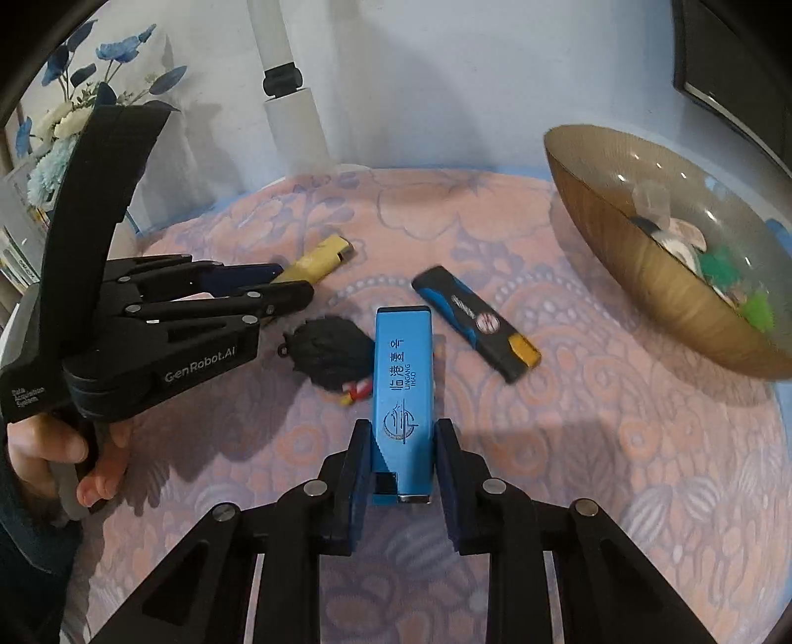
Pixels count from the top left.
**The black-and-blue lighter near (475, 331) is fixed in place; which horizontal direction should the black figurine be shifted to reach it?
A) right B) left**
A)

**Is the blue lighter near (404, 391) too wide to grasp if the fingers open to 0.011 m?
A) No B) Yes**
B)

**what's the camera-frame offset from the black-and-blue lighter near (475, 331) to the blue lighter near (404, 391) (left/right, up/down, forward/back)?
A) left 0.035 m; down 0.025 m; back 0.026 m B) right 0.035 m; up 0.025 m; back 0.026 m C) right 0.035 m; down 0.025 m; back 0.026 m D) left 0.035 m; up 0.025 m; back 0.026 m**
A)

